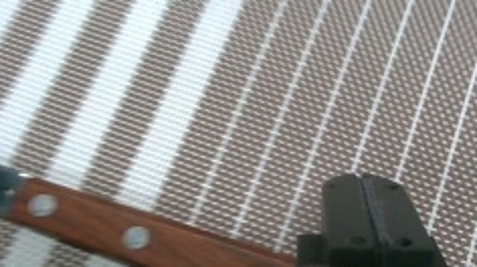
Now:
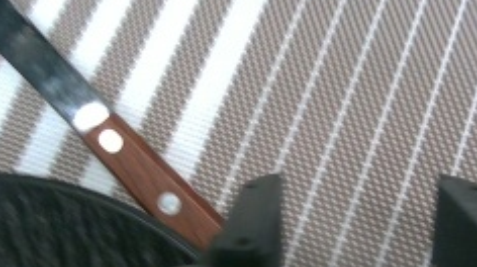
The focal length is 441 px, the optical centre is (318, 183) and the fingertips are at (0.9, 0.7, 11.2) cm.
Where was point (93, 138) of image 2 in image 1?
[19, 210]
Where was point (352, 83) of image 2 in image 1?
[320, 132]
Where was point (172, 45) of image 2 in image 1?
[110, 110]
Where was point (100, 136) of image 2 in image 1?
[27, 206]
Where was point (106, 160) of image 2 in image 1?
[40, 225]
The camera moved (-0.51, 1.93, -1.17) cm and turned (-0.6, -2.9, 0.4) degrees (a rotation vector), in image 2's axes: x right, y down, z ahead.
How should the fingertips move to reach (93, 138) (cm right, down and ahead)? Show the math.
Same point in image 1: (19, 210)
Lens distortion: small
With the camera's turn undone = (19, 210) rotated by (0.6, 2.9, -0.4) degrees = (51, 207)
Disparity in y = 207 - 138 = 69 px
Pixels from centre = 207 - 183 = 24 px
Depth = (focal length · move down - pixels from centre · move ahead) / disparity = (441 · 1.93 - 24 · (-1.17)) / 69 = (851.13 - (-28.08)) / 69 = 879.21 / 69 = 12.7 cm
Right of the camera = (x - centre x) · depth / focal length = (93 - 318) · 12.7 / 441 = -6.5 cm
Down from the camera = (y - centre y) · depth / focal length = (138 - 183) · 12.7 / 441 = -1.3 cm
From the fingertips = (right, down, depth) - fingertips = (-6.5, -1.3, 12.7) - (0.9, 0.7, 11.2) = (-7.4, -2.0, 1.5) cm
Would the fingertips close on that exact spot? no
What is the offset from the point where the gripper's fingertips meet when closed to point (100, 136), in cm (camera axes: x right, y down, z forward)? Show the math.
Same point in image 1: (27, 206)
Lens distortion: small
With the camera's turn undone = (27, 206) rotated by (0.6, 2.9, -0.4) degrees = (58, 203)
Disparity in y = 203 - 136 = 67 px
Pixels from centre = 203 - 183 = 20 px
Depth = (focal length · move down - pixels from centre · move ahead) / disparity = (441 · 1.93 - 20 · (-1.17)) / 67 = (851.13 - (-23.4)) / 67 = 874.53 / 67 = 13.1 cm
Right of the camera = (x - centre x) · depth / focal length = (100 - 318) · 13.1 / 441 = -6.5 cm
Down from the camera = (y - centre y) · depth / focal length = (136 - 183) · 13.1 / 441 = -1.4 cm
From the fingertips = (right, down, depth) - fingertips = (-6.5, -1.4, 13.1) - (0.9, 0.7, 11.2) = (-7.4, -2.1, 1.9) cm
Would the fingertips close on that exact spot? no
